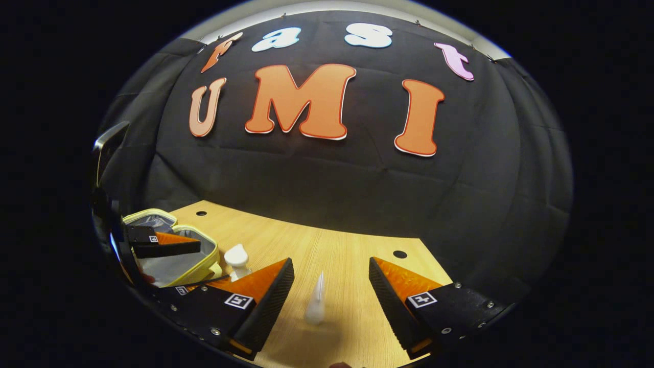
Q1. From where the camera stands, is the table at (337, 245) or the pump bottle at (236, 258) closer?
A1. pump bottle

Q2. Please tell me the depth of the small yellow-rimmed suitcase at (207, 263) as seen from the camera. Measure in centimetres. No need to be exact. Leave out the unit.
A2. 27

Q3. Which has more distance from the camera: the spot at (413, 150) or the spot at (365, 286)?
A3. spot at (413, 150)

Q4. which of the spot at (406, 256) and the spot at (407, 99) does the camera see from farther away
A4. spot at (406, 256)

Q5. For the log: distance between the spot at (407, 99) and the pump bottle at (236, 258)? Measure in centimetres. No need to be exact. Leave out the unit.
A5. 62

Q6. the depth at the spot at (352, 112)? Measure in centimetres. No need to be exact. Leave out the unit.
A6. 45

